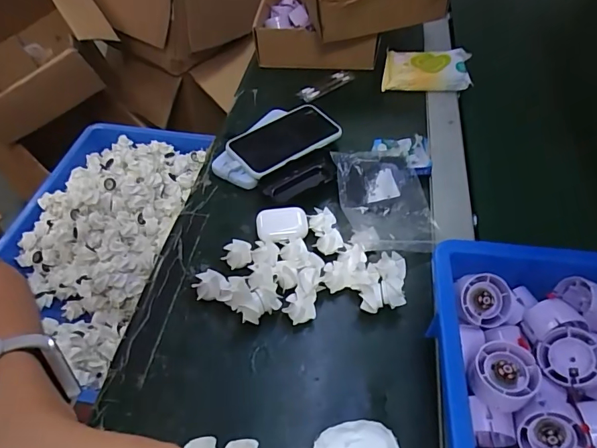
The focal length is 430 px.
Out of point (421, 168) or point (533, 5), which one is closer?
point (421, 168)

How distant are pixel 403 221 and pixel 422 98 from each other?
27.7 centimetres

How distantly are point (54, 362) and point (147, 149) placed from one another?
0.728m

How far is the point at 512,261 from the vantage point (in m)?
0.410

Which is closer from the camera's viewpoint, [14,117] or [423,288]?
[423,288]

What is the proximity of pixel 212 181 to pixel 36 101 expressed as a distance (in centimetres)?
90.5

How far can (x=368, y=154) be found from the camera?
1.830 feet

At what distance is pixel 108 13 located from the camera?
4.196 ft

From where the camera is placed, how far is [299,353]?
0.426 m

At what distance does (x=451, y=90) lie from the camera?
0.699 m

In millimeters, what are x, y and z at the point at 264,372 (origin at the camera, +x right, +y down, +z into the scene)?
(-32, 141, 412)

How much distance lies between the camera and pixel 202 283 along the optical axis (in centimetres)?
45.4

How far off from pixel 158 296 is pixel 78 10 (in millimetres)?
1007

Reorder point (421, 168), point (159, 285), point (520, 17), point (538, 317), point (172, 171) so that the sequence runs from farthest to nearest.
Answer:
point (520, 17), point (172, 171), point (421, 168), point (159, 285), point (538, 317)

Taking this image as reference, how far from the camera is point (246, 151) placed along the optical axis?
1.913 feet

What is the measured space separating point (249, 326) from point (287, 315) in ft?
0.130

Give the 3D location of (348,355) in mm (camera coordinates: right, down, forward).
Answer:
(49, 129, 425)

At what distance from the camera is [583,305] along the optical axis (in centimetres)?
39.7

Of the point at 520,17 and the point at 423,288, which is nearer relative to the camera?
the point at 423,288

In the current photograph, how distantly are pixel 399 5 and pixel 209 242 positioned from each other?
1.492ft

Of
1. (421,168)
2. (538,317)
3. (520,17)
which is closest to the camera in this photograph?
(538,317)

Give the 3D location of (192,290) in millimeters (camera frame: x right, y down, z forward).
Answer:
(-113, 71, 465)

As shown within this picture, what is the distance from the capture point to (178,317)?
45.1 centimetres
